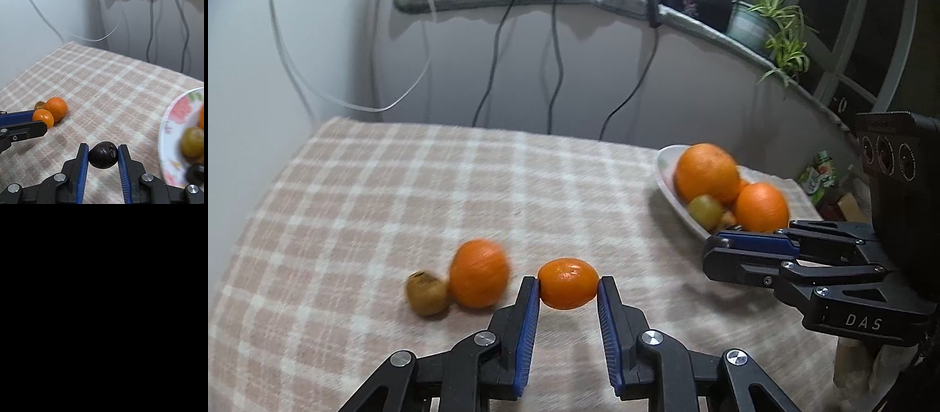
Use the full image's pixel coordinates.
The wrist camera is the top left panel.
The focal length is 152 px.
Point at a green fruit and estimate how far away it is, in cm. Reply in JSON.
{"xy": [195, 142], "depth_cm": 12.6}
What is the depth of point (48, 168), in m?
0.177
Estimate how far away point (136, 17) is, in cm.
40.9
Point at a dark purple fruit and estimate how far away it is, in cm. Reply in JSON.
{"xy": [103, 154], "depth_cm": 11.0}
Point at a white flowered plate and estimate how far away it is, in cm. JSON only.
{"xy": [179, 112], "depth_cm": 16.4}
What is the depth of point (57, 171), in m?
0.173
